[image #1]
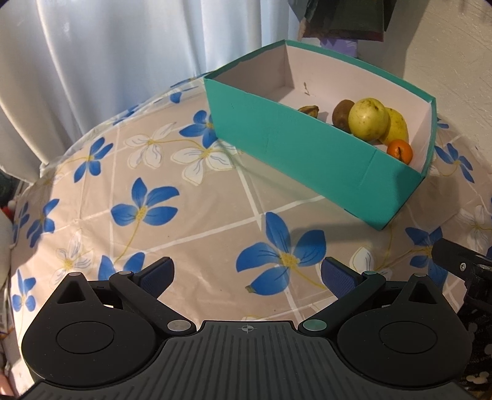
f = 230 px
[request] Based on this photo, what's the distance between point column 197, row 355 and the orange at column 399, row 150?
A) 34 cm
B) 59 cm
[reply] A)
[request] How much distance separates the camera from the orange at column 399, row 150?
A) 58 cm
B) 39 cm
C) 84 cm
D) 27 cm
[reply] D)
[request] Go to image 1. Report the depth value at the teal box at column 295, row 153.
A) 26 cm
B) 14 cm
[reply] A)
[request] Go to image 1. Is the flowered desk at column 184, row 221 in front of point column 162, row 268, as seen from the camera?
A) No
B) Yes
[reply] A)
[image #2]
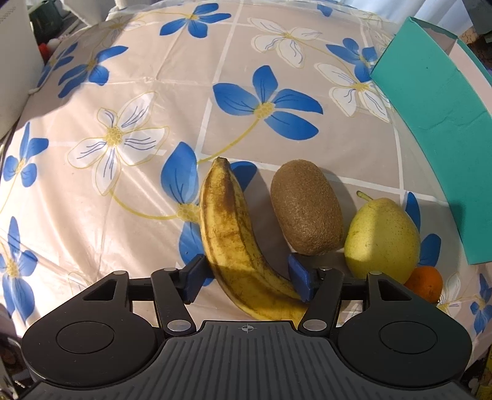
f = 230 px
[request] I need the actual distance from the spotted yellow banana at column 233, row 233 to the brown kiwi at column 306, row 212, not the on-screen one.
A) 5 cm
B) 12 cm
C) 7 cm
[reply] A)
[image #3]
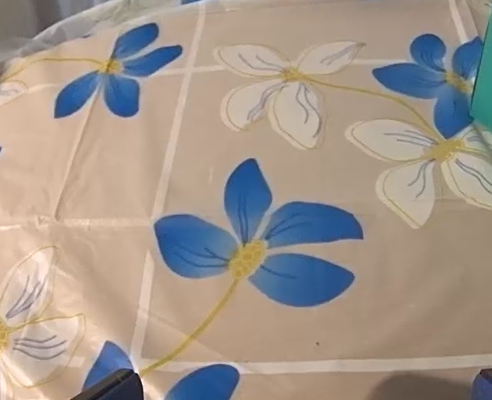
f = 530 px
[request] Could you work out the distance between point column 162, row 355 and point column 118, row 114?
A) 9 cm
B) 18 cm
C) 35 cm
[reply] B)
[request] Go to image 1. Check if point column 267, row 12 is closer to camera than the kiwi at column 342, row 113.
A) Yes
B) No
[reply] B)
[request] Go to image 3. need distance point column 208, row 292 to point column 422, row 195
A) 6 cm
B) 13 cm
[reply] B)
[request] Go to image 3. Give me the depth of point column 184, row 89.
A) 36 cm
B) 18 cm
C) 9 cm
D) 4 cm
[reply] A)
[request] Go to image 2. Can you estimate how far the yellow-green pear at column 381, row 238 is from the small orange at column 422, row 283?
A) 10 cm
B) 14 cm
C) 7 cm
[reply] C)
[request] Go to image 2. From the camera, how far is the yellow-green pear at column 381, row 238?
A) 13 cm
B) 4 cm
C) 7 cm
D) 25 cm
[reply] A)
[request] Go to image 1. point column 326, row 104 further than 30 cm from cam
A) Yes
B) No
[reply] A)
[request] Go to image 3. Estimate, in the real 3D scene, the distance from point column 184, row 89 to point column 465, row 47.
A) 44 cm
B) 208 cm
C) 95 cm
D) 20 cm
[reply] D)
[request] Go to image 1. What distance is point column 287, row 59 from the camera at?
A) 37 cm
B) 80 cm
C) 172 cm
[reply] A)
